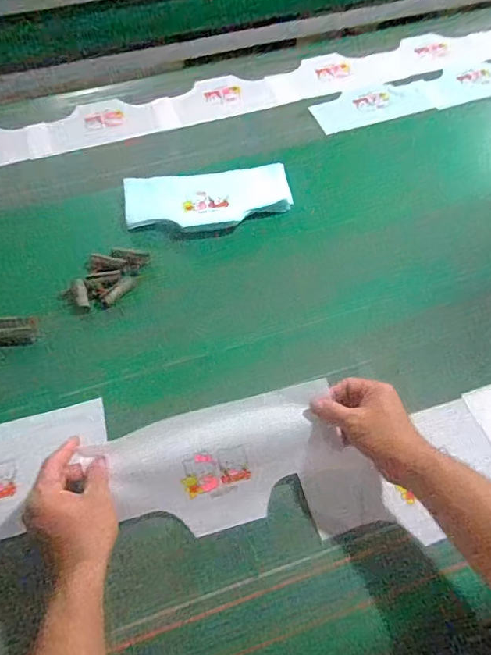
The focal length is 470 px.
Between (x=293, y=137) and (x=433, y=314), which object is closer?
(x=433, y=314)

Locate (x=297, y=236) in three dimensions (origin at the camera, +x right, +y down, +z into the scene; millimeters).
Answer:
(89, -153, 792)

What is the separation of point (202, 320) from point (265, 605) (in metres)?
0.424

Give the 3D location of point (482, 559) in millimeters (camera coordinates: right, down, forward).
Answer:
(220, 216, 420)

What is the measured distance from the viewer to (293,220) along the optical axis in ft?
2.667

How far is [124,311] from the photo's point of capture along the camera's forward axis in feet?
2.481

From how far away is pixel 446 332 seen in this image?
711 mm

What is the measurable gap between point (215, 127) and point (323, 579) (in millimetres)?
908

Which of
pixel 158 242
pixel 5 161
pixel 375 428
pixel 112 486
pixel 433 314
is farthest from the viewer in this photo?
pixel 5 161

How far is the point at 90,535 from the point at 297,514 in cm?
24.1

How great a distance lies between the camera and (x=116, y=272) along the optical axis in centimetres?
77.4

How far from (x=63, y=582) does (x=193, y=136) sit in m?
0.897

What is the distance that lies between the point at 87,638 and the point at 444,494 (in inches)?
14.11

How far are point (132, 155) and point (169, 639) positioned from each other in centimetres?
89.0

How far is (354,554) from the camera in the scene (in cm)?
53.9

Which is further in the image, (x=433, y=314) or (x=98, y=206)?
(x=98, y=206)

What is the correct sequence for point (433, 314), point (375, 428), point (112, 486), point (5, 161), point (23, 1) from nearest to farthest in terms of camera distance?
point (375, 428)
point (112, 486)
point (433, 314)
point (5, 161)
point (23, 1)

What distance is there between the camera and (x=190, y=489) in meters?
0.559

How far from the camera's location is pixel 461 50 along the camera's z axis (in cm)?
115.1

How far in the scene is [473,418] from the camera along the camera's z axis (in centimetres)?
61.2

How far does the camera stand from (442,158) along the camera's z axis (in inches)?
32.44

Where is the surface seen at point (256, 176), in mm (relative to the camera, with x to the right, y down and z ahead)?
(21, -280, 872)

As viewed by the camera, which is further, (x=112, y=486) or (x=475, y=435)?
(x=475, y=435)
